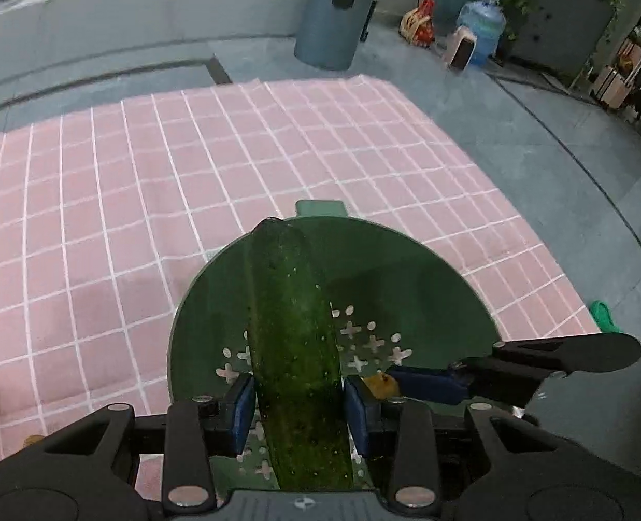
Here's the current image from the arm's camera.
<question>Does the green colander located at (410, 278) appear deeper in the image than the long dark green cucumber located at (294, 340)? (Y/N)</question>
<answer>Y.</answer>
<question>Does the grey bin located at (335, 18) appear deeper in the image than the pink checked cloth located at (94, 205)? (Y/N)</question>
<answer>Y.</answer>
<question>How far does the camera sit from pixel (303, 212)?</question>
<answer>About 237 mm.</answer>
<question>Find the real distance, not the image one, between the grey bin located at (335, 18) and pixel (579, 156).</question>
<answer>The distance is about 1464 mm.</answer>
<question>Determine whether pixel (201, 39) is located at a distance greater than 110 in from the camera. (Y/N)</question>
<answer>N.</answer>
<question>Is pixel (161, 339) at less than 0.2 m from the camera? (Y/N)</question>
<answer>N.</answer>
